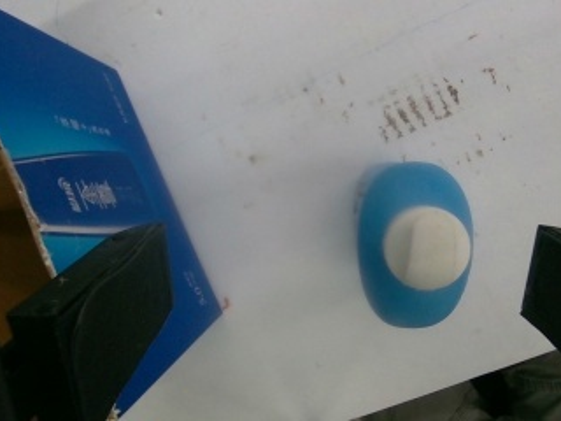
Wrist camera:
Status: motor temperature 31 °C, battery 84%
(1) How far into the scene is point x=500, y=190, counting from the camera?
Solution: 12 in
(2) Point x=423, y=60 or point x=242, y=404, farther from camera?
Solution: point x=242, y=404
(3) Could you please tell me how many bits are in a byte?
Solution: Eight bits
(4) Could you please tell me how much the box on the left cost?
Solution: Sorry, I can't tell the price of the box from the photo.
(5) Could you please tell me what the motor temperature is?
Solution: The motor temperature is 31 °C.
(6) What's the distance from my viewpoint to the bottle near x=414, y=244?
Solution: 5 in
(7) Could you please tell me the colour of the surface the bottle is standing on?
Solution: White, with some dark marks
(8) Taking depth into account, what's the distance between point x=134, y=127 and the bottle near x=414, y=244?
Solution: 11 in
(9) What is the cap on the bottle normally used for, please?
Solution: Closing the bottle
